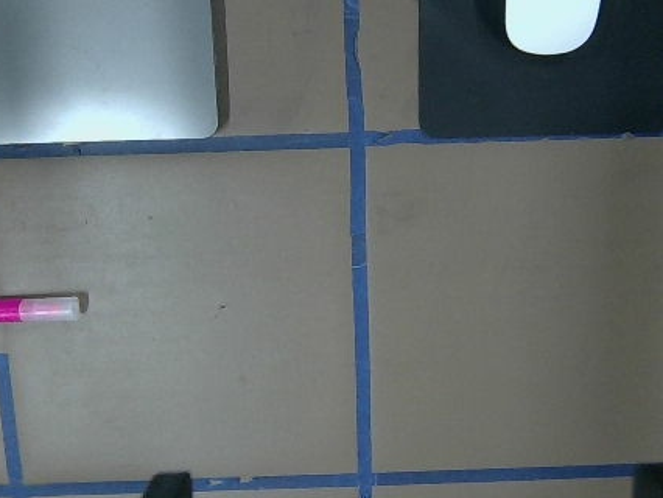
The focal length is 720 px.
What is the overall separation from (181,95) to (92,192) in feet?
0.289

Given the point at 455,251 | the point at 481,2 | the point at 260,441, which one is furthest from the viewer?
the point at 260,441

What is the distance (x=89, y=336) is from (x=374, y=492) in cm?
22.7

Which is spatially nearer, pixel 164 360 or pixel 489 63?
pixel 489 63

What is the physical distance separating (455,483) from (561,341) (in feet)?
0.416

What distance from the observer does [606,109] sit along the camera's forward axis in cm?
45.7

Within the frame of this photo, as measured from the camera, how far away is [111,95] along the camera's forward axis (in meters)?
0.457

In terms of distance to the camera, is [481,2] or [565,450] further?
[565,450]

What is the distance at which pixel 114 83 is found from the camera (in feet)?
1.495

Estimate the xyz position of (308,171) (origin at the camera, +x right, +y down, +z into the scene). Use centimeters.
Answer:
(-1.5, -5.1, 47.1)

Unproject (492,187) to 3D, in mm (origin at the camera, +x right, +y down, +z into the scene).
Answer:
(106, -41, 470)

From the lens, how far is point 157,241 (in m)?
0.483

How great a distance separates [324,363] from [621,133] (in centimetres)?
25.1

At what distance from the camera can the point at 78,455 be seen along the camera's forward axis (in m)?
0.517

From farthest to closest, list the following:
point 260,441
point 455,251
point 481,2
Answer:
point 260,441, point 455,251, point 481,2

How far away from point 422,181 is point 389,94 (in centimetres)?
6.1

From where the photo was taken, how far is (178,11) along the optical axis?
17.55 inches

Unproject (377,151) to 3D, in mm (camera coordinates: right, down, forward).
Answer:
(30, -64, 467)

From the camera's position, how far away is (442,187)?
471mm

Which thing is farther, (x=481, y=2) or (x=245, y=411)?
(x=245, y=411)

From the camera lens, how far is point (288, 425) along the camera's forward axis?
51.0cm

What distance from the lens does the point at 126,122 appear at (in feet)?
1.511

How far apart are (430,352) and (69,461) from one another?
0.868 feet
